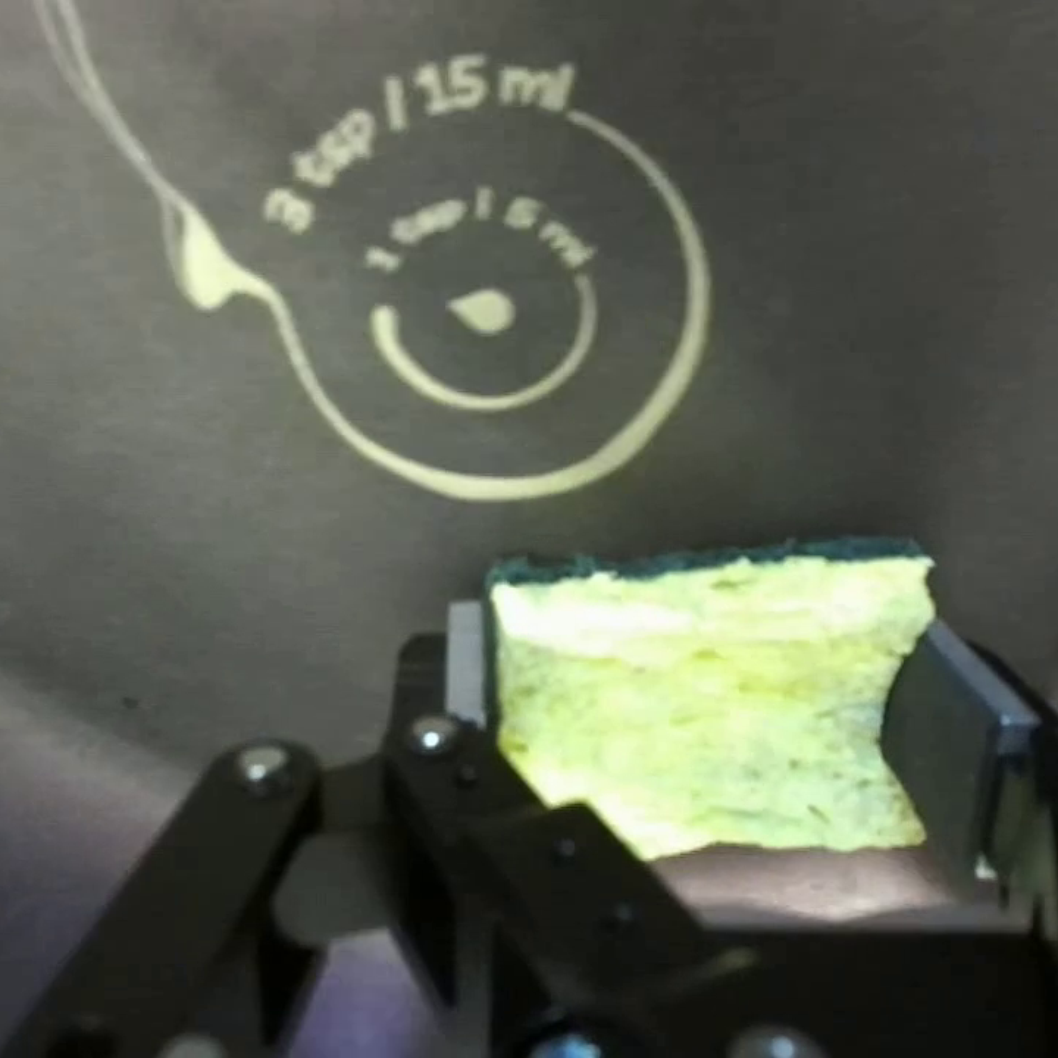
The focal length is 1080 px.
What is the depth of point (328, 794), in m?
0.12
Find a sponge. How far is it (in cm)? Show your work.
Location: (716, 704)
Opposite edges: (709, 556), (722, 845)
Span in pixels = √((722 − 709)² + (845 − 556)²) = 289 px
Physical span ≈ 4.4 cm
Distance = focal length × physical span / span in pixels = 1080 × 4.4 / 289 = 16.4 cm
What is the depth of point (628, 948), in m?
0.08
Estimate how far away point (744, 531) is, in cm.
16.3
